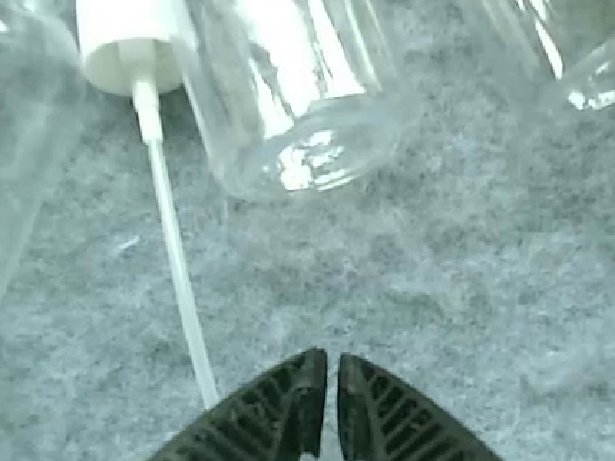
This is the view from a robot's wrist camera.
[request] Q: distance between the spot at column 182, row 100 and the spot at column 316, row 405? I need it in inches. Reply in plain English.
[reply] The real-world distance between the spot at column 182, row 100 and the spot at column 316, row 405 is approximately 3 in.
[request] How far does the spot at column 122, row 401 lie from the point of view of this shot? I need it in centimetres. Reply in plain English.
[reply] From the viewpoint of this photo, the spot at column 122, row 401 is 15 cm away.
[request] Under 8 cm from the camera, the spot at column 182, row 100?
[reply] No.
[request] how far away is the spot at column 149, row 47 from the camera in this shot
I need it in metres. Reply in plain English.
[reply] The depth of the spot at column 149, row 47 is 0.14 m.
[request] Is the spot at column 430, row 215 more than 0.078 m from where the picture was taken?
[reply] Yes.
